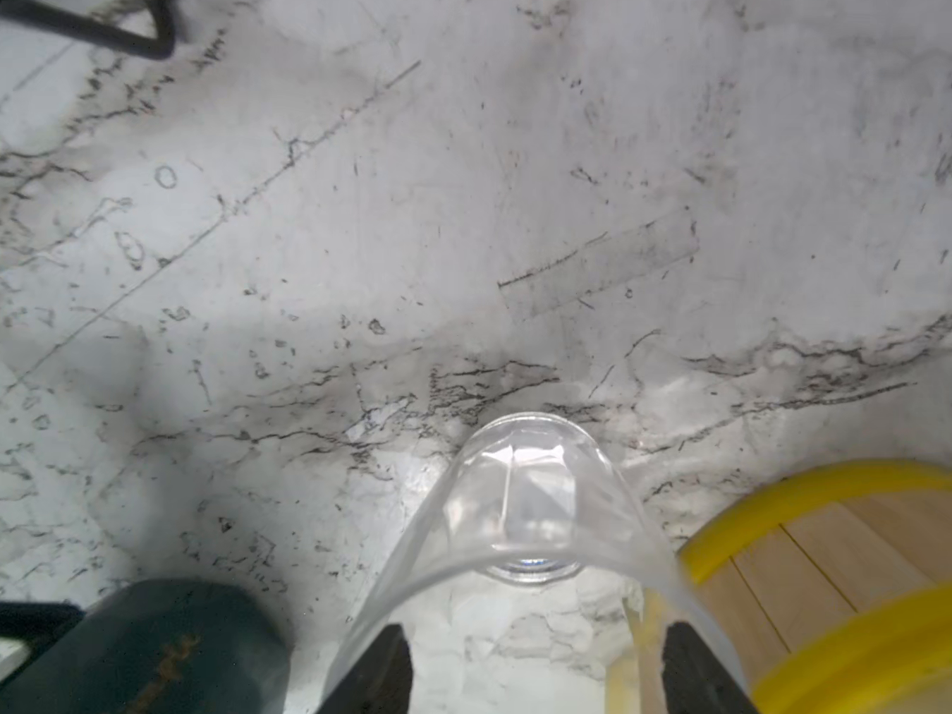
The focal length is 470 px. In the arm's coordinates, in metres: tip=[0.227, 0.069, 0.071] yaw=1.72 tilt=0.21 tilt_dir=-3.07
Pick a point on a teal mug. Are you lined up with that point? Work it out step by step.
Teal mug: pixel (96, 710)
Going straight down, the gripper lands at: (526, 497)
Offset right in the picture ≈ -0.097 m
Offset up in the picture ≈ -0.022 m
Picture right, in the arm's axes = (cos(yaw), sin(yaw)) = (cos(1.72), sin(1.72)) = (-0.149, 0.989)
Picture up, in the arm's axes = (-sin(yaw), cos(yaw)) = (-0.989, -0.149)
Move = offset right × picture right + offset up × picture up = -0.097 × (-0.149, 0.989) + (-0.022) × (-0.989, -0.149) = (0.036, -0.093) m
New position = tip + move = (0.227, 0.069) + (0.036, -0.093) = (0.263, -0.024) m
Distance to move = √(0.036² + (-0.093)²) = 0.100 m
Lined up (within 0.02 m)? 0.100 ≥ 0.02, so no
